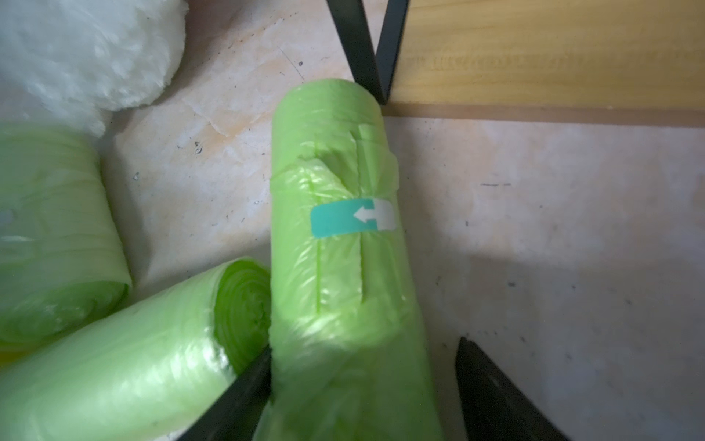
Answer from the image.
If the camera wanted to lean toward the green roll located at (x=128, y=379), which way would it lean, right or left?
Left.
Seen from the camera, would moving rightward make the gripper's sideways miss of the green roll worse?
Yes.
